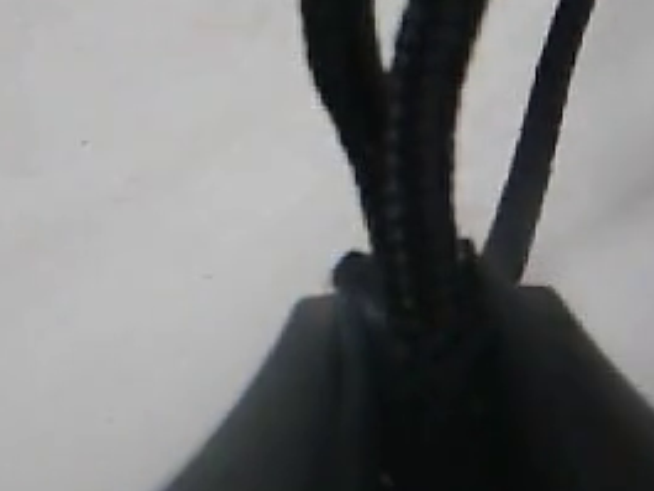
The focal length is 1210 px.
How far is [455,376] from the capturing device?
112 millimetres

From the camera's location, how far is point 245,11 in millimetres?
307

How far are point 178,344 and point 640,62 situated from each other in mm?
132

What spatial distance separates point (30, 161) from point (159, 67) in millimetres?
44

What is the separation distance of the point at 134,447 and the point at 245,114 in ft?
0.285

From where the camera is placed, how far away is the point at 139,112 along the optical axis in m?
0.317

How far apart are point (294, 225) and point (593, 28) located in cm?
8.7

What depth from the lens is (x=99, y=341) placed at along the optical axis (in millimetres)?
319

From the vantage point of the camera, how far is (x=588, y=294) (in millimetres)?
271

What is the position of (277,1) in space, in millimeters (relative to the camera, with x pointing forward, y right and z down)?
(303, -13, -61)

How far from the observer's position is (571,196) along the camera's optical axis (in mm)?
273

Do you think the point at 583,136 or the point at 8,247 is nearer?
the point at 583,136

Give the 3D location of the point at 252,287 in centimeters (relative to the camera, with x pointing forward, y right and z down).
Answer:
(30.3, -1.8, 1.0)

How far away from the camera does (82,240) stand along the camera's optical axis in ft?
1.056

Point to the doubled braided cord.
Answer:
(383, 23)

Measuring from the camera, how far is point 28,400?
326 millimetres
